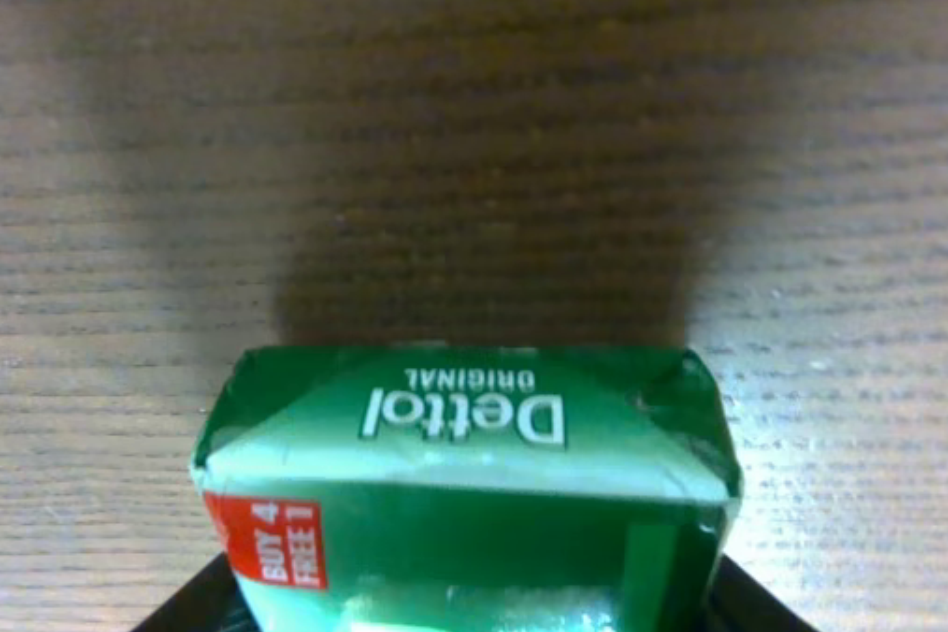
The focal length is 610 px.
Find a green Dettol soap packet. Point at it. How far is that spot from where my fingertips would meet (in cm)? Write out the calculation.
Where the fingertips would meet: pixel (442, 539), depth ≈ 9.5 cm
Green Dettol soap packet: pixel (472, 498), depth ≈ 5.9 cm
Ahead = object depth − fingertip depth = 5.9 − 9.5 = -3.6 cm
Right of the fingertips ≈ 0.3 cm
Down from the fingertips ≈ -1.7 cm
Distance = √(ahead² + right² + down²) = √((-3.6)² + 0.3² + (-1.7)²) = 4.0 cm
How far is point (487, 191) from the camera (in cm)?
6.5
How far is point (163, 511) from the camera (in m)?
0.10
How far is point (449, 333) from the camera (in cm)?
7.7
